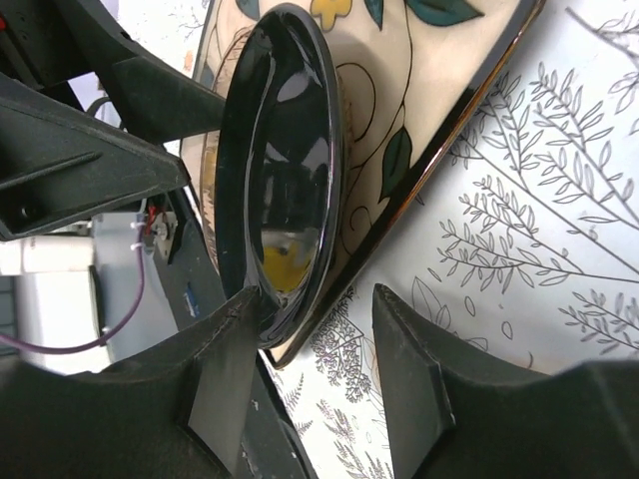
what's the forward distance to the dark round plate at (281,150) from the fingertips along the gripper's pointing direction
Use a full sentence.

Ignoring sideways offset, the dark round plate is ahead of the fingertips along the approach axis by 8.3 cm.

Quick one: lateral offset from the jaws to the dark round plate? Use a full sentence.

Relative to the jaws, the side-to-side position of the dark round plate is 1.9 cm to the left.

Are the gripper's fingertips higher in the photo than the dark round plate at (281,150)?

No.

